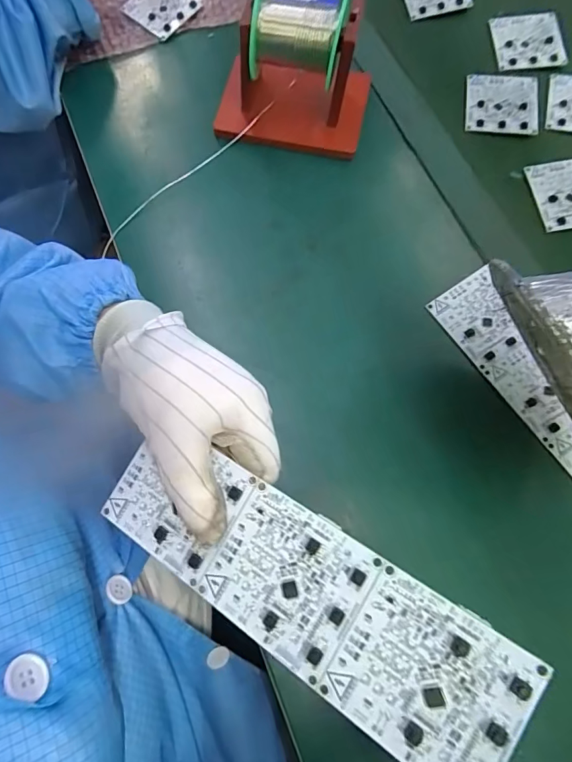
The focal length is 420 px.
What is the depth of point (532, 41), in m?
0.444
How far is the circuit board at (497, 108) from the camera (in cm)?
42.5
